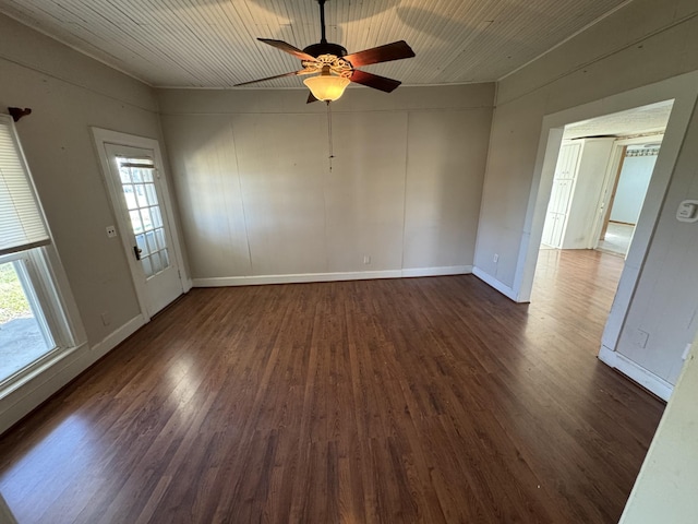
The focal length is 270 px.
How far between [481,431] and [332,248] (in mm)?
3017

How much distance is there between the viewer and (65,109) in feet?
7.63

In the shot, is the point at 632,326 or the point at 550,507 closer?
the point at 550,507

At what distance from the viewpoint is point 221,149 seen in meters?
3.69

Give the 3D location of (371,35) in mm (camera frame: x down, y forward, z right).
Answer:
(-1995, 2373, 197)

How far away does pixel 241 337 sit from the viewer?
9.45 feet

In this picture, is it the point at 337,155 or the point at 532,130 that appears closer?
the point at 532,130

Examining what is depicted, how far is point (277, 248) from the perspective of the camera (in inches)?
164

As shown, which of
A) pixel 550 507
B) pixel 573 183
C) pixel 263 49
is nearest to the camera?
pixel 550 507

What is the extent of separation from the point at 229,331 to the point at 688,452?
3211 mm

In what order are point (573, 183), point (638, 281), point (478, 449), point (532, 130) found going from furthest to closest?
point (573, 183) → point (532, 130) → point (638, 281) → point (478, 449)

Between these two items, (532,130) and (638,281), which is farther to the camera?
(532,130)

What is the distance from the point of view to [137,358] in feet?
8.50

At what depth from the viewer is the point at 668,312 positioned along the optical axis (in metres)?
1.91

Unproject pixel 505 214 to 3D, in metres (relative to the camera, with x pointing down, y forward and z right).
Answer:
(-0.64, 3.63, 2.11)

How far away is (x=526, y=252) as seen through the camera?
3301 mm

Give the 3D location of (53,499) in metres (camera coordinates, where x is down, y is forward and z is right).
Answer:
(1.28, 1.45, -1.59)

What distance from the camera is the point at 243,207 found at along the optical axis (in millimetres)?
3934

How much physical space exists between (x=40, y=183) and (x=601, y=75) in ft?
15.1

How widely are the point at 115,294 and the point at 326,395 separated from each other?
8.03ft

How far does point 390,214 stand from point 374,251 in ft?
2.07

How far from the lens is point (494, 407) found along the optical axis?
1.95 m

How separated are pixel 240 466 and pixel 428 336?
77.5 inches
